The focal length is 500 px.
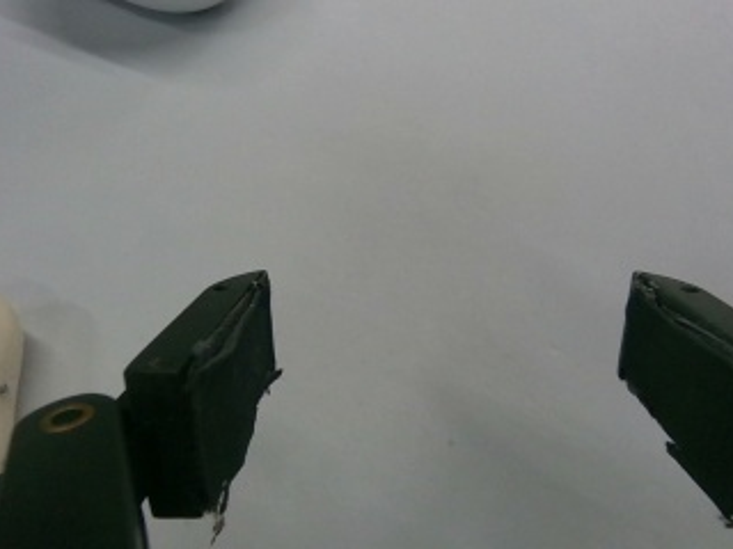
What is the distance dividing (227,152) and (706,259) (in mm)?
185

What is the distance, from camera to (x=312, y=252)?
179 millimetres

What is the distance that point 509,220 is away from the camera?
180 mm

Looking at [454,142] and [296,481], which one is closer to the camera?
[296,481]

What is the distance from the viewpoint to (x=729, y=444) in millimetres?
65

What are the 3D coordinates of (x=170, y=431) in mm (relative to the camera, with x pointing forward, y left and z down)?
(68, 26, 21)

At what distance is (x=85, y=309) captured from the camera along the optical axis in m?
0.174

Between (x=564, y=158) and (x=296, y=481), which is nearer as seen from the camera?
(x=296, y=481)

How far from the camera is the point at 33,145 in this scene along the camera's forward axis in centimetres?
21.3

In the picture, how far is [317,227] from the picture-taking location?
0.184 meters

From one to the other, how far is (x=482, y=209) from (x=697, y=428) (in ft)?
0.401

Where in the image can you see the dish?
(170, 5)

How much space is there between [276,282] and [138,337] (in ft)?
0.154

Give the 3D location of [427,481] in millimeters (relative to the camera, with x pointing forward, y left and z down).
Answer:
(139, -17, 58)

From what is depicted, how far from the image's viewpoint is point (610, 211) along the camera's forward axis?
179 mm

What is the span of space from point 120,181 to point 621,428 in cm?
19.9

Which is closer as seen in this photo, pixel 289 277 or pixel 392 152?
pixel 289 277

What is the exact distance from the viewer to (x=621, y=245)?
0.171 meters
